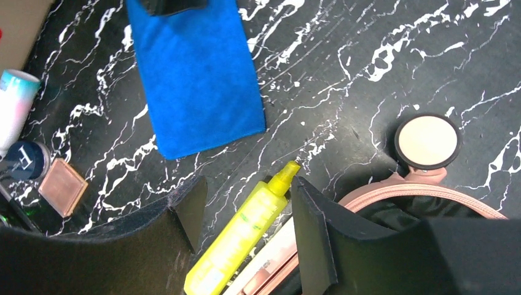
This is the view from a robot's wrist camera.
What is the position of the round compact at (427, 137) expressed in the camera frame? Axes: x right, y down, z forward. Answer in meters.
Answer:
[0.154, -0.011, 0.244]
